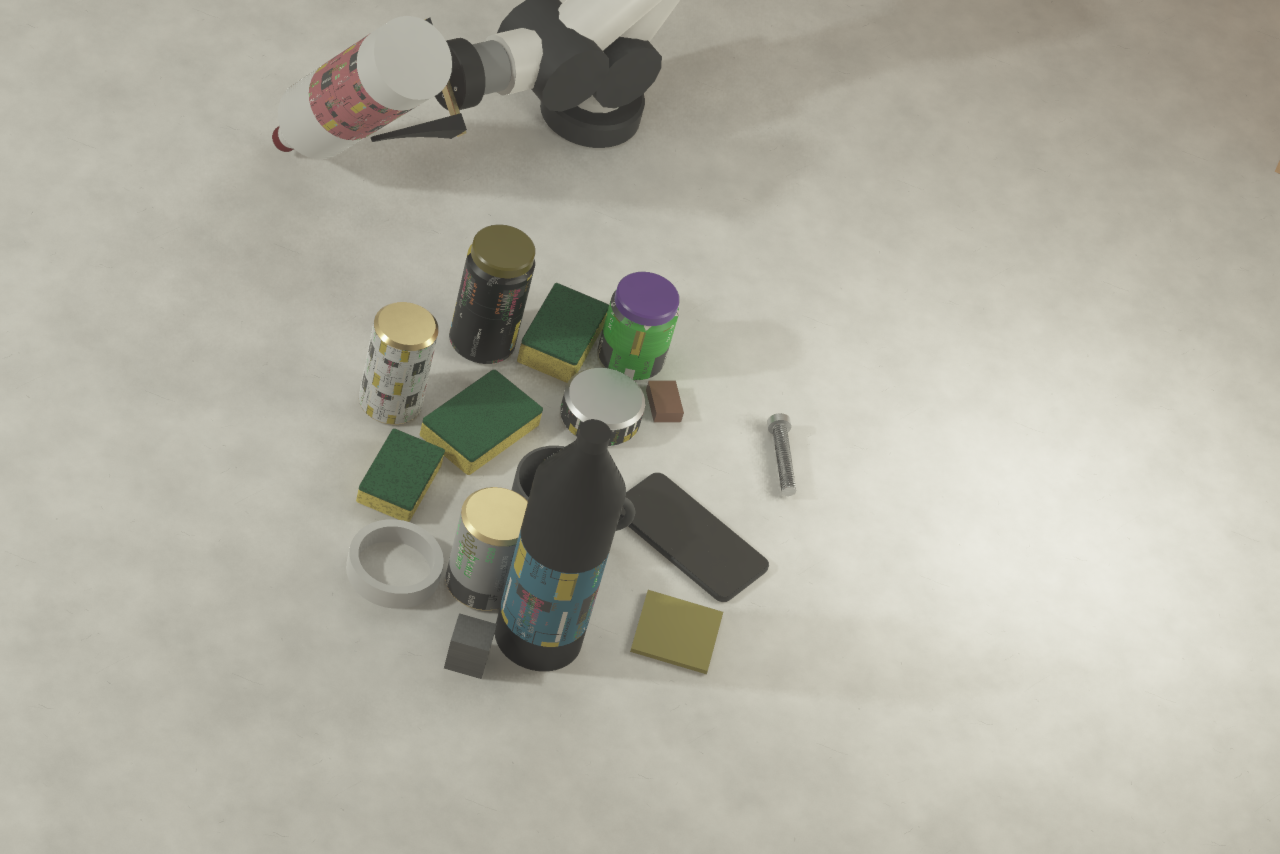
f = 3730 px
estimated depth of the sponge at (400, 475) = 3.7 m.
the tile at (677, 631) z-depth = 3.7 m.
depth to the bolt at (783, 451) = 3.9 m.
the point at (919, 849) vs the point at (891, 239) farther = The point at (891, 239).
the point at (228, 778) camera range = 3.5 m.
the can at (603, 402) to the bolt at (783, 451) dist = 0.2 m.
